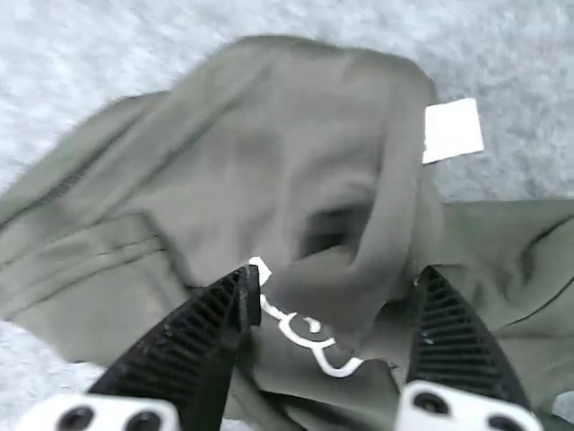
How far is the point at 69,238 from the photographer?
0.545 ft

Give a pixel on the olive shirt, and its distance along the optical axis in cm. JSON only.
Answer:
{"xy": [269, 162], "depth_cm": 15.3}

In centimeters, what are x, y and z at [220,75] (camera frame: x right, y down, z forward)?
(-2.1, -5.0, 15.2)

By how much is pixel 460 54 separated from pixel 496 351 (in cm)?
11.6

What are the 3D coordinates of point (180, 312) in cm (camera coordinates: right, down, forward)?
(-2.4, 2.6, 10.4)

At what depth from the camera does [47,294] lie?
0.17m

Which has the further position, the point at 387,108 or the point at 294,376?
the point at 294,376

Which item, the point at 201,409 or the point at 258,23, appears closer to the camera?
the point at 201,409

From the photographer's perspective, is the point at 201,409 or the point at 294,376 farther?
the point at 294,376

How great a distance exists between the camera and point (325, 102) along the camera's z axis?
0.472 ft

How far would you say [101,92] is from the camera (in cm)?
16.2

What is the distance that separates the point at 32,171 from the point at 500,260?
191mm

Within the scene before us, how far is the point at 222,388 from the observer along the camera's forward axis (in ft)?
0.33

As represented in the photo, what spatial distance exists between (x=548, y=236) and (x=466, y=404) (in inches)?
4.44

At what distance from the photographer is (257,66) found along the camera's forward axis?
14.8cm

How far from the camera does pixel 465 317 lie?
9.9cm

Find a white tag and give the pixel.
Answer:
[453,130]

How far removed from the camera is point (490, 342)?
90 millimetres

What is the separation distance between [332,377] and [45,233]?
141 millimetres
